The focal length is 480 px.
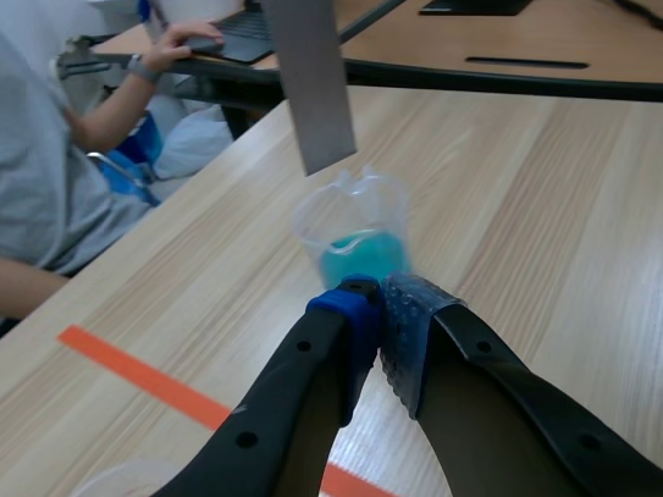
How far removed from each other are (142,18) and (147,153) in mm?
1043

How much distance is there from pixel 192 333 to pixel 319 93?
0.787 feet

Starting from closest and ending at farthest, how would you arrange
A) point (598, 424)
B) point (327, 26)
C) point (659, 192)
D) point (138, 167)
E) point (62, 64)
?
point (598, 424) → point (327, 26) → point (659, 192) → point (62, 64) → point (138, 167)

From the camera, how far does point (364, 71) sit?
817 mm

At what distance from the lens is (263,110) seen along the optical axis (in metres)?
1.129

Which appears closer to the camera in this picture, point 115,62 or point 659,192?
point 659,192

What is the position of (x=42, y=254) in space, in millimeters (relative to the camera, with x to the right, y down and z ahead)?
(-445, 10, 741)

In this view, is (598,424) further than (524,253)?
No

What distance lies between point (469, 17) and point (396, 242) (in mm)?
666

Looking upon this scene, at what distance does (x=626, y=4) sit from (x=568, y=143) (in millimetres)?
384

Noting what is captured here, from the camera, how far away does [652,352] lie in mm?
324

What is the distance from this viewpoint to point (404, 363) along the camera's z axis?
97 millimetres

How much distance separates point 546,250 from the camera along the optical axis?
0.417 m

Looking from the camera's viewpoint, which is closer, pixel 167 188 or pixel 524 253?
pixel 524 253

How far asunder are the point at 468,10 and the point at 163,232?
687mm

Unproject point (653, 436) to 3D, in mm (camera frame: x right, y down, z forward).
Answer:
(198, 116, 282)

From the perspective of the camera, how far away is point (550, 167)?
504 millimetres

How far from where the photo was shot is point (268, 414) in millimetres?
62

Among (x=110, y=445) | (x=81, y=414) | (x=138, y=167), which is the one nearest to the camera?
(x=110, y=445)

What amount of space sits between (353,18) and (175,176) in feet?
4.573

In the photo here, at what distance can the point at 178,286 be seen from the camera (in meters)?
0.490

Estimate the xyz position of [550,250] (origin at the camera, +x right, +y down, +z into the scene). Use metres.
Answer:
(0.192, 0.002, 0.416)

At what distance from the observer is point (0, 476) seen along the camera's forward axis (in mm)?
363
